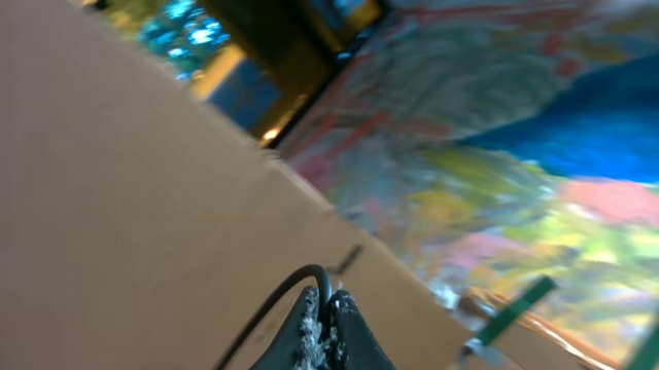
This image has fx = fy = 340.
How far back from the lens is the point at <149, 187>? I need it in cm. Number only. 36.7
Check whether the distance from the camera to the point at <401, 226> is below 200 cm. yes
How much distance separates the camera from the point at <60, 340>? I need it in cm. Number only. 37.0
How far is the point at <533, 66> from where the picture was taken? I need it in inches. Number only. 48.3
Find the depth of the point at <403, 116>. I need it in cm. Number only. 152.7
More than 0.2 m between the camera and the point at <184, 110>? yes
